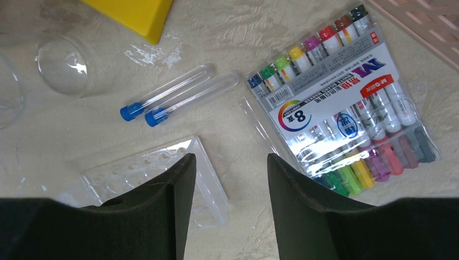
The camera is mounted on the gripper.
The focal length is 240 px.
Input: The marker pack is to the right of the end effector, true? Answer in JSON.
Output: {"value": true}
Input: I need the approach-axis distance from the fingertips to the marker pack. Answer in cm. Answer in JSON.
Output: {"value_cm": 4.8}
